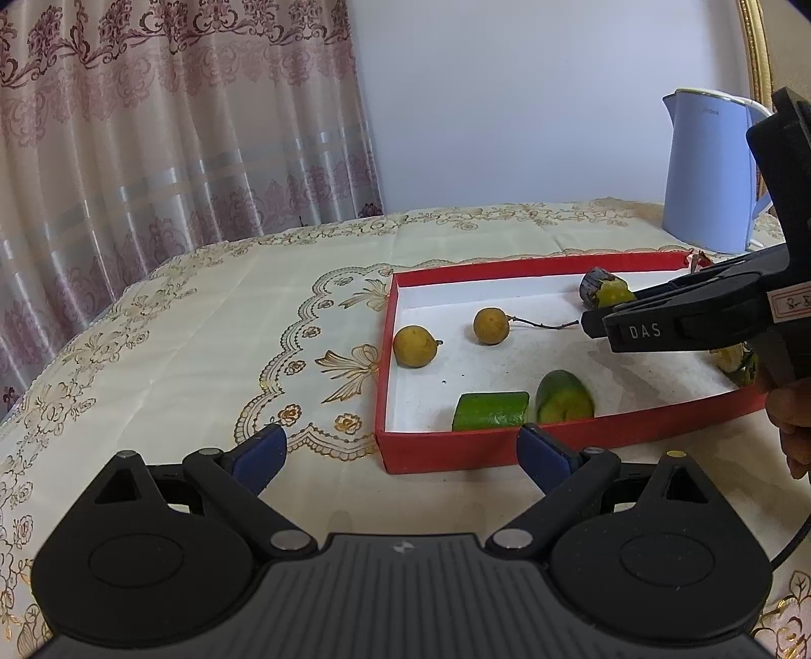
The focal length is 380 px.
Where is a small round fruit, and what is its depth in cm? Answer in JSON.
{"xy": [491, 323], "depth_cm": 26.8}
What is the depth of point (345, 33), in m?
1.002
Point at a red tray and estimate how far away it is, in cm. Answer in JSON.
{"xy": [471, 449], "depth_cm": 17.8}
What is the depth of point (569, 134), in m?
0.972
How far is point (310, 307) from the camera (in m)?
0.381
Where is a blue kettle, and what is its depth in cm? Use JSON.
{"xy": [713, 207], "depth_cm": 37.2}
